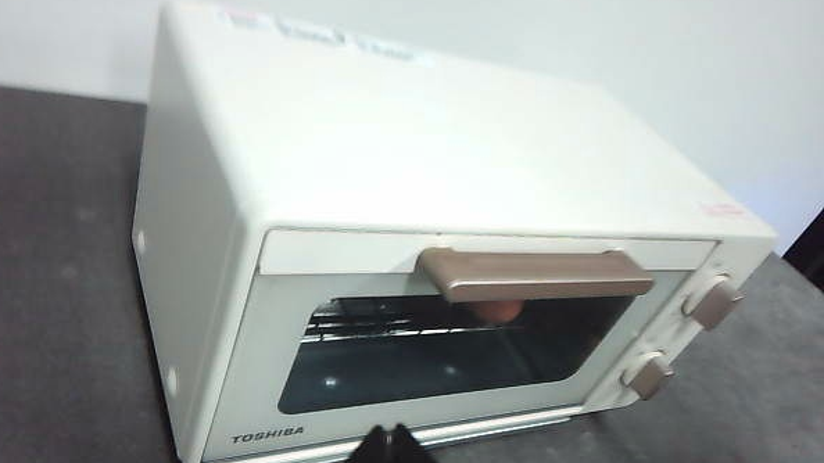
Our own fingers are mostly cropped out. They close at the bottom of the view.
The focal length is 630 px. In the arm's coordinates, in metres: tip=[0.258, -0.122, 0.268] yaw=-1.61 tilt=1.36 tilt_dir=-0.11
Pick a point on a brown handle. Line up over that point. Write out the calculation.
Brown handle: pixel (465, 276)
Spot straight below the gripper: below the image
Error right in the image: about 0.047 m
Error up in the image: about 0.149 m
Image right, in the arm's axes = (cos(yaw), sin(yaw)) = (cos(-1.61), sin(-1.61)) = (-0.039, -0.999)
Image up, in the arm's axes = (-sin(yaw), cos(yaw)) = (0.999, -0.039)
Move = error right * image right + error up * image up = 0.047 * (-0.039, -0.999) + 0.149 * (0.999, -0.039) = (0.147, -0.053) m
New position = tip + move = (0.258, -0.122) + (0.147, -0.053) = (0.405, -0.175) m
Length of the move = sqrt(0.147^2 + (-0.053)^2) = 0.156 m
Lined up before moving (within 0.02 m)? 0.156 >= 0.02, so no
